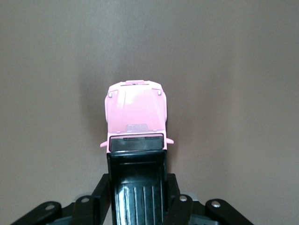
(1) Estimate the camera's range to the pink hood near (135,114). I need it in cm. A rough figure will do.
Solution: 15
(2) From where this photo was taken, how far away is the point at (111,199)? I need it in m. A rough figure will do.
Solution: 0.14
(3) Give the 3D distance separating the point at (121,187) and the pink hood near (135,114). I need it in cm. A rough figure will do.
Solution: 6
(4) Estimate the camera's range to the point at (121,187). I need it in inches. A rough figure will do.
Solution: 5
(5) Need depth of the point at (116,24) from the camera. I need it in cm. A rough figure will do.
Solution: 16
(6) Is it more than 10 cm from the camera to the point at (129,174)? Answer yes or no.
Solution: Yes.
